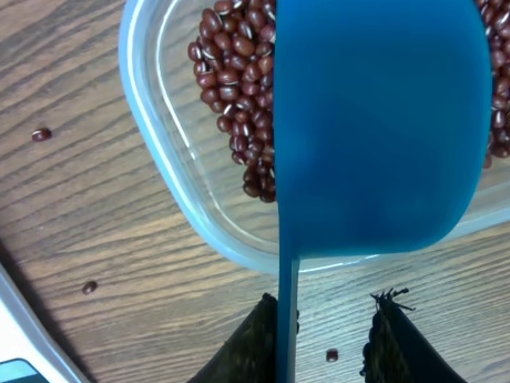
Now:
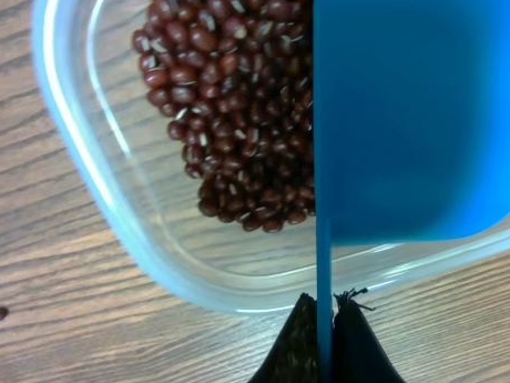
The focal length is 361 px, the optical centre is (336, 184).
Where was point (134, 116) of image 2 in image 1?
[193, 115]
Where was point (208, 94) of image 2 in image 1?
[249, 92]
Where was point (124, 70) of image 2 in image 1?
[184, 78]
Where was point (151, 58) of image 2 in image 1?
[203, 64]
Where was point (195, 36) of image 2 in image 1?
[237, 43]
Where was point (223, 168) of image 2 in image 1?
[263, 154]
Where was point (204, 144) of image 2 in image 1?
[247, 134]
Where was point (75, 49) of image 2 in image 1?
[148, 59]
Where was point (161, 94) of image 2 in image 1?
[211, 94]
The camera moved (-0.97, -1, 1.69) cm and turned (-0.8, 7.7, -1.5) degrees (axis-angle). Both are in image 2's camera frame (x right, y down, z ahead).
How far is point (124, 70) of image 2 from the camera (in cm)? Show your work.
In image 1: (184, 78)
Lens distortion: small
Corrected for the turn = (184, 78) rotated by (0.8, -7.7, 1.5) degrees = (125, 60)
Shift in y = 60 − 70 = -10 px
Pixels from centre = 60 − 184 = -124 px
Depth = (focal length × move down − pixels from centre × move ahead) / shift = (361 × (-1) − (-124) × 1.69) / (-10) = (-361 − (-209.56)) / (-10) = -151.44 / (-10) = 15.1 cm
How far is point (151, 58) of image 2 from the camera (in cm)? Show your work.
In image 1: (203, 64)
Lens distortion: small
Corrected for the turn = (203, 64) rotated by (0.8, -7.7, 1.5) degrees = (147, 46)
Shift in y = 46 − 58 = -12 px
Pixels from centre = 46 − 184 = -138 px
Depth = (focal length × move down − pixels from centre × move ahead) / shift = (361 × (-1) − (-138) × 1.69) / (-12) = (-361 − (-233.22)) / (-12) = -127.78 / (-12) = 10.6 cm
